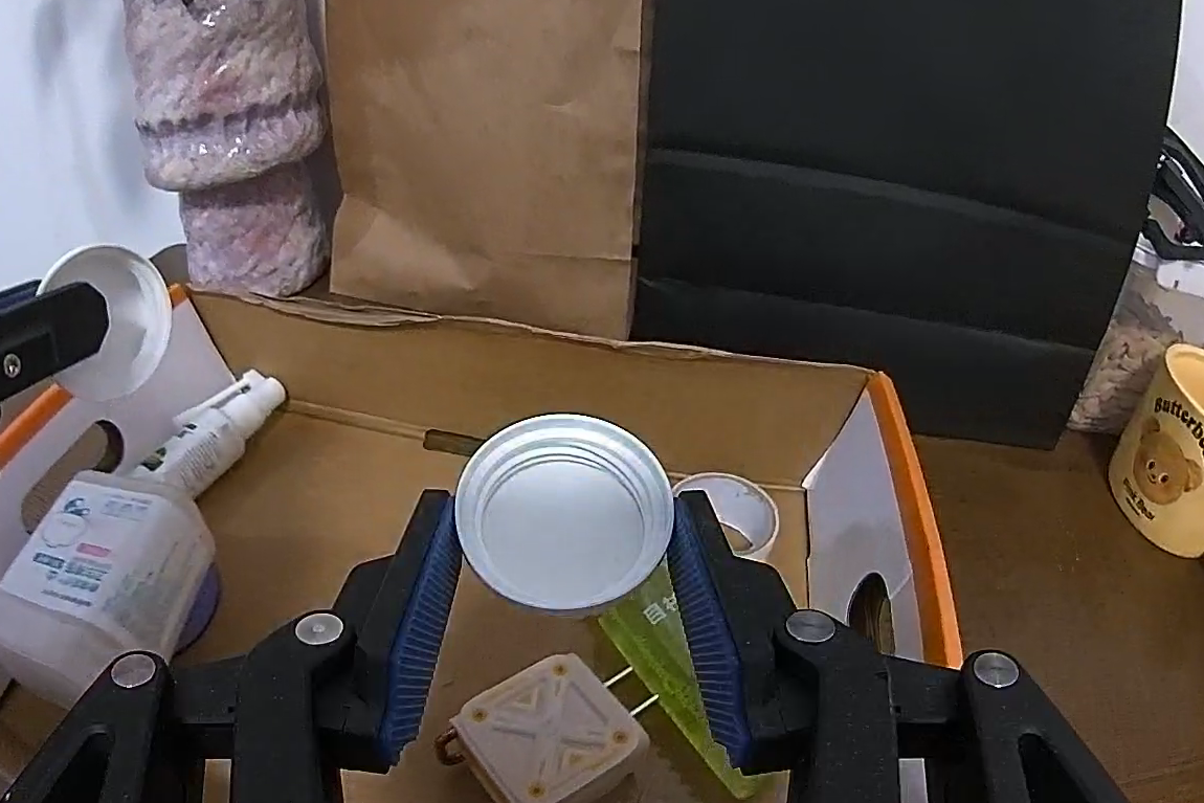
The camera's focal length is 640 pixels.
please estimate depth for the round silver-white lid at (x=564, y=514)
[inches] 4.4 in
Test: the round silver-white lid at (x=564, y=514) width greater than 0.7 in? yes
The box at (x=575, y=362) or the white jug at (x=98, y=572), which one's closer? the white jug
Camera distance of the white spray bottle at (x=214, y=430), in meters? 0.256 m
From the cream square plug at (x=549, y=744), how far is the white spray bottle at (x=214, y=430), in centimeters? 20.1 cm
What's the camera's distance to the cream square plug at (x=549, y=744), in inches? 5.7 in
